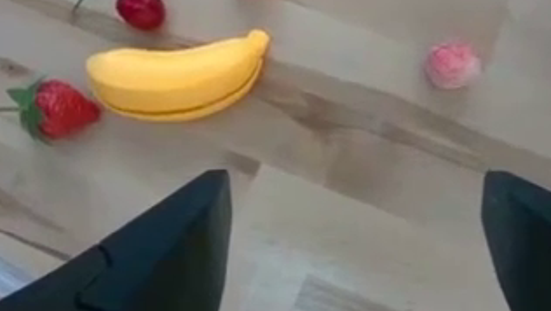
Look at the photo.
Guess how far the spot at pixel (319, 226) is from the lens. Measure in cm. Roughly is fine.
30

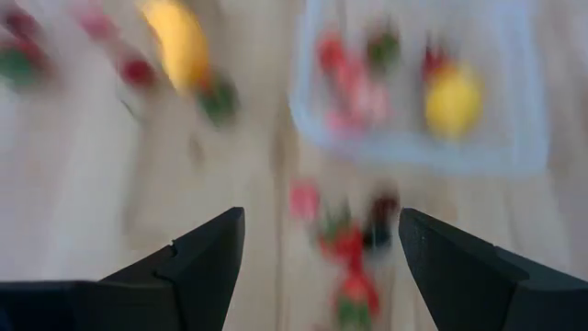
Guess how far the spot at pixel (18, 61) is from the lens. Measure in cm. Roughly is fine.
23

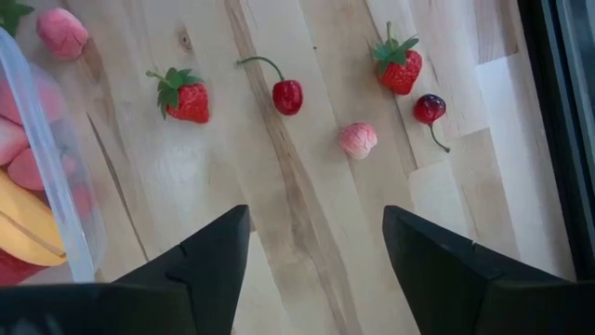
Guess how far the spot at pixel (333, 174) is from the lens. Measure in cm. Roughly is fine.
25

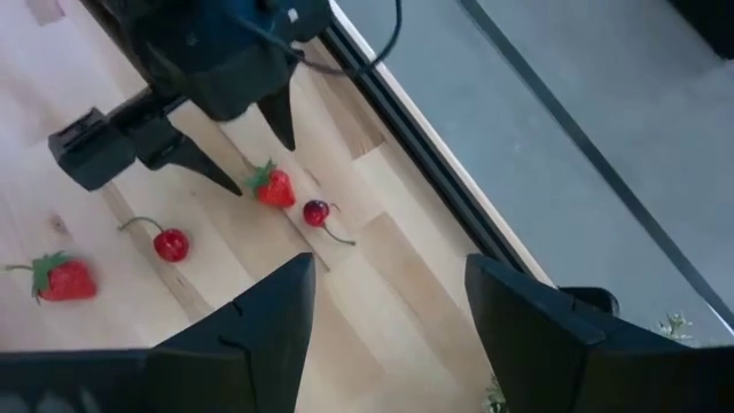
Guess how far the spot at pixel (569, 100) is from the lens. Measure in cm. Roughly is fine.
165

